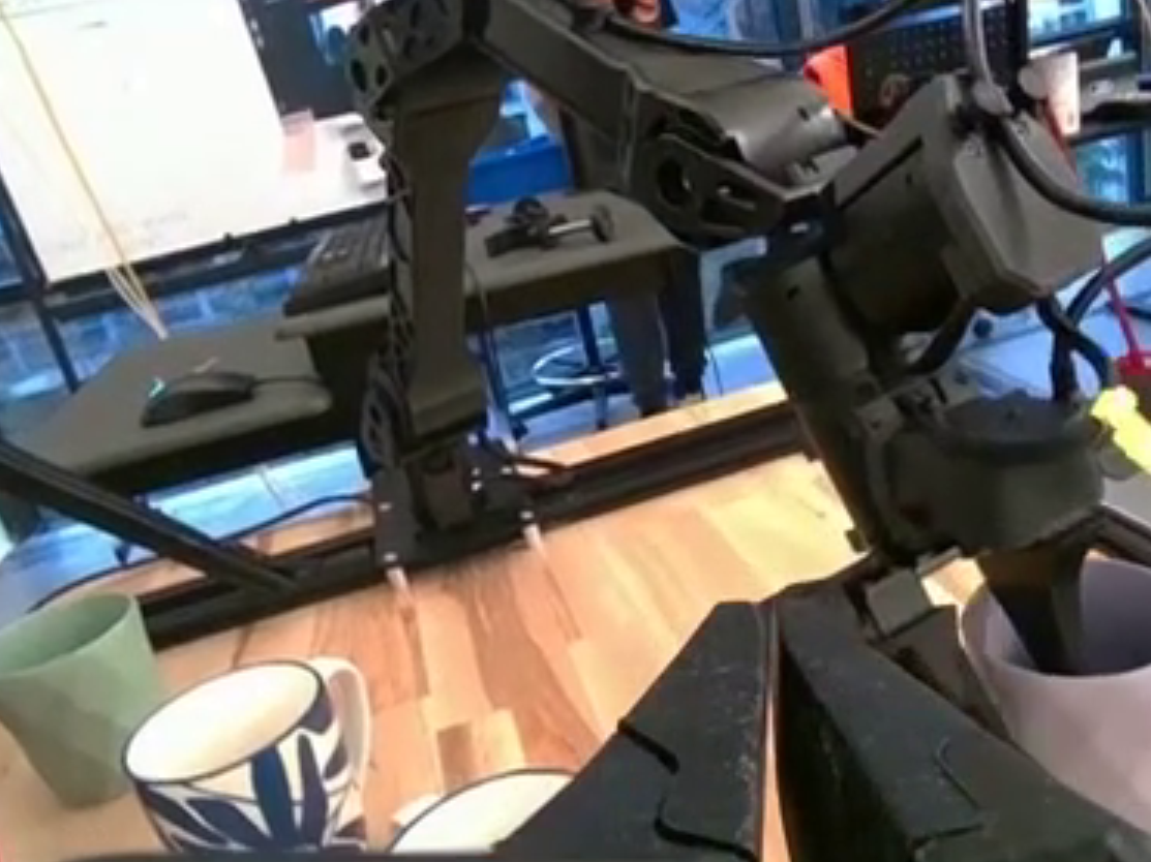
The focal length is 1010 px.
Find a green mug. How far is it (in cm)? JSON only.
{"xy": [66, 668], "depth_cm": 54.2}
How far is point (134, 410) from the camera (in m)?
1.152
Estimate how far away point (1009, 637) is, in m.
0.405
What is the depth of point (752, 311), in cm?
38.2
